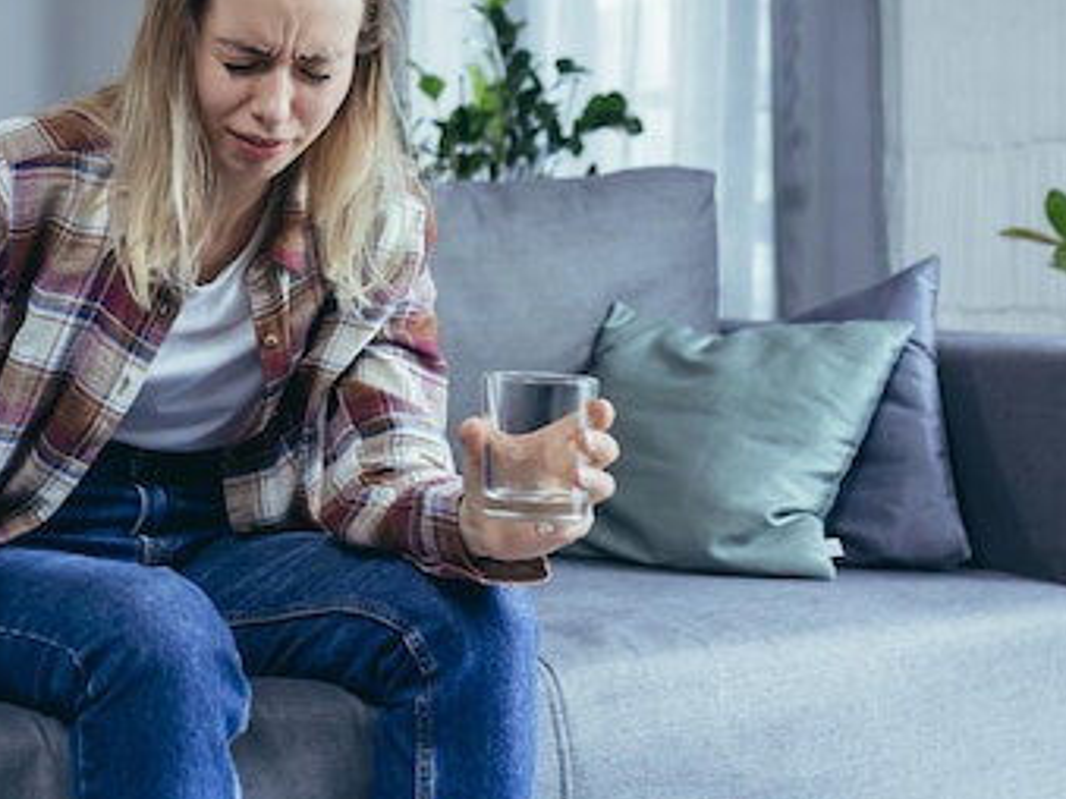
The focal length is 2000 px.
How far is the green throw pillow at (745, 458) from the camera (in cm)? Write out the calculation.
Edges: (592, 344), (909, 344)
True size ≈ 34.1 cm
Apparent size = 909 − 592 = 317 px
Depth = focal length × true size / apparent size = 2000 × 34.1 / 317 = 215.1 cm
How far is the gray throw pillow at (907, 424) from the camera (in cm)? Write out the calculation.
Edges: (904, 267), (936, 571)
True size ≈ 32.8 cm
Apparent size = √((936 − 904)² + (571 − 267)²) = 306 px
Depth = focal length × true size / apparent size = 2000 × 32.8 / 306 = 214.4 cm
